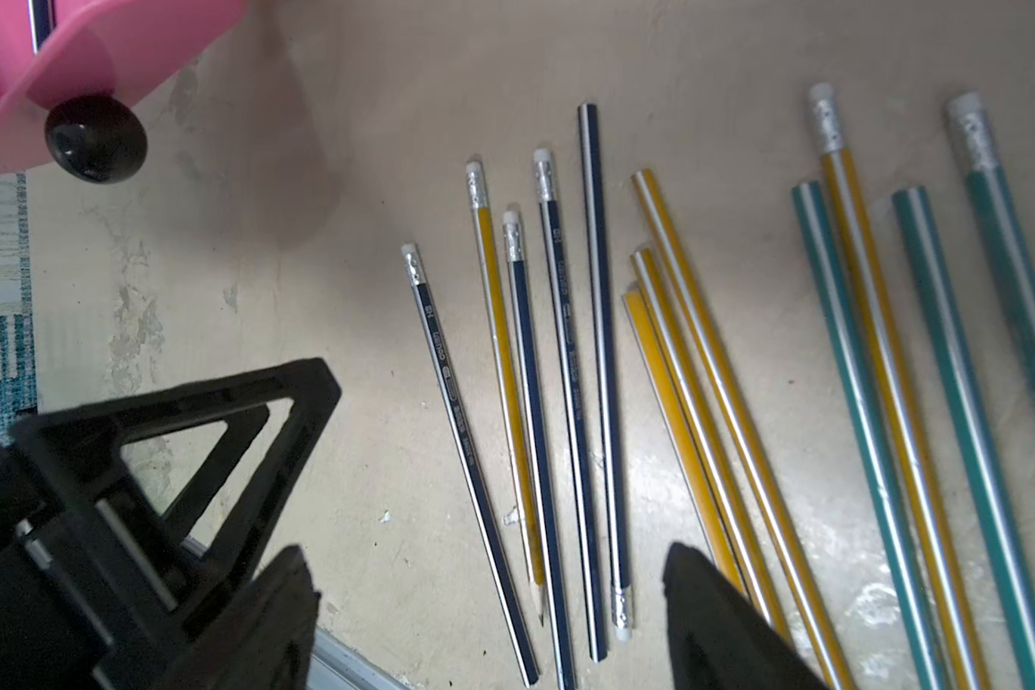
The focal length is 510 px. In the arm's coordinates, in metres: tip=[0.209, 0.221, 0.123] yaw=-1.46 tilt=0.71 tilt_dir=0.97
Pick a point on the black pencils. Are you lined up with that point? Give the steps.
Black pencils: pixel (571, 393)
Spot straight below the gripper: (655, 432)
Offset right in the image ~ -0.031 m
Offset up in the image ~ 0.011 m
Image right, in the arm's axes = (cos(yaw), sin(yaw)) = (cos(-1.46), sin(-1.46)) = (0.111, -0.994)
Image up, in the arm's axes = (-sin(yaw), cos(yaw)) = (0.994, 0.111)
Move = offset right * image right + offset up * image up = -0.031 * (0.111, -0.994) + 0.011 * (0.994, 0.111) = (0.007, 0.032) m
New position = tip + move = (0.209, 0.221) + (0.007, 0.032) = (0.216, 0.253) m
Length of the move = sqrt(0.007**2 + 0.032**2) = 0.033 m
Lined up (within 0.02 m)? 0.033 >= 0.02, so no
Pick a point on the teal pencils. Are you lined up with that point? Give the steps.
Teal pencils: pixel (956, 391)
Spot straight below the gripper: (655, 432)
Offset right in the image ~ 0.081 m
Offset up in the image ~ 0.025 m
Image right, in the arm's axes = (cos(yaw), sin(yaw)) = (cos(-1.46), sin(-1.46)) = (0.111, -0.994)
Image up, in the arm's axes = (-sin(yaw), cos(yaw)) = (0.994, 0.111)
Move = offset right * image right + offset up * image up = 0.081 * (0.111, -0.994) + 0.025 * (0.994, 0.111) = (0.034, -0.078) m
New position = tip + move = (0.209, 0.221) + (0.034, -0.078) = (0.243, 0.143) m
Length of the move = sqrt(0.034**2 + (-0.078)**2) = 0.085 m
Lined up (within 0.02 m)? 0.085 >= 0.02, so no
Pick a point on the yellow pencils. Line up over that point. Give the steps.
Yellow pencils: pixel (689, 376)
Spot straight below the gripper: (655, 432)
Offset right in the image ~ 0.012 m
Offset up in the image ~ 0.022 m
Image right, in the arm's axes = (cos(yaw), sin(yaw)) = (cos(-1.46), sin(-1.46)) = (0.111, -0.994)
Image up, in the arm's axes = (-sin(yaw), cos(yaw)) = (0.994, 0.111)
Move = offset right * image right + offset up * image up = 0.012 * (0.111, -0.994) + 0.022 * (0.994, 0.111) = (0.023, -0.009) m
New position = tip + move = (0.209, 0.221) + (0.023, -0.009) = (0.232, 0.212) m
Length of the move = sqrt(0.023**2 + (-0.009)**2) = 0.025 m
Already lined up (within 0.02 m)? 0.025 >= 0.02, so no
